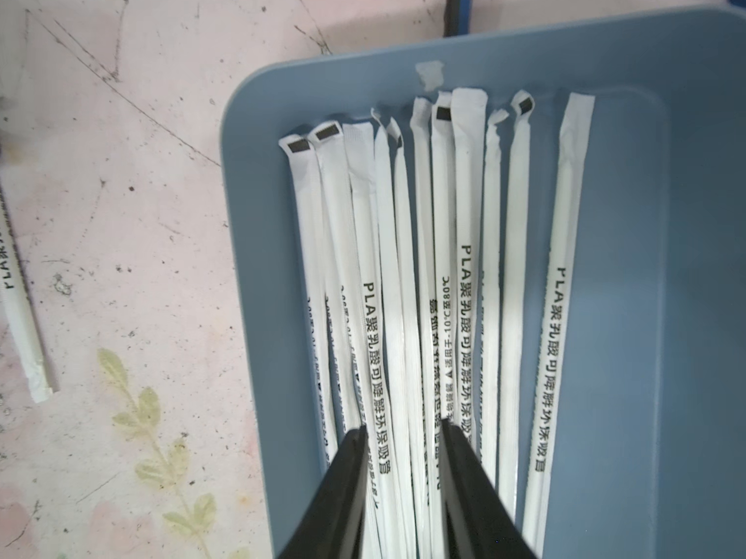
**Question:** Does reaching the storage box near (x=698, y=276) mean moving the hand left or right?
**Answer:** Right

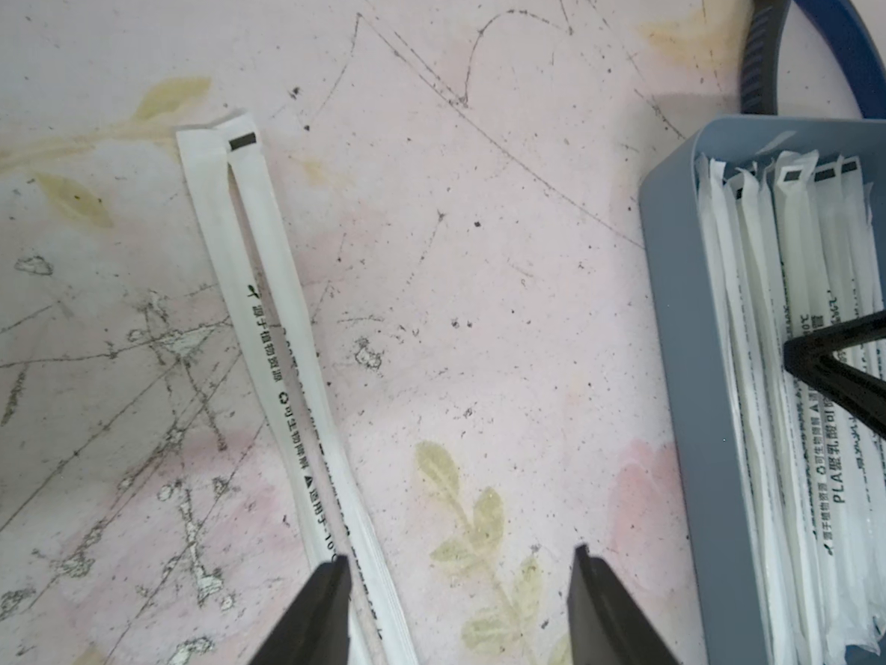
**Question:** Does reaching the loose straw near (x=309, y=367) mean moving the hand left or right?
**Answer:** Left

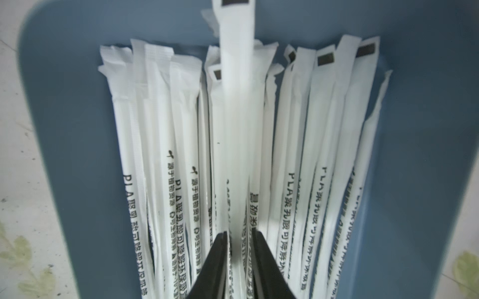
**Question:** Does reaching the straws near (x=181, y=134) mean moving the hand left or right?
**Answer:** Left

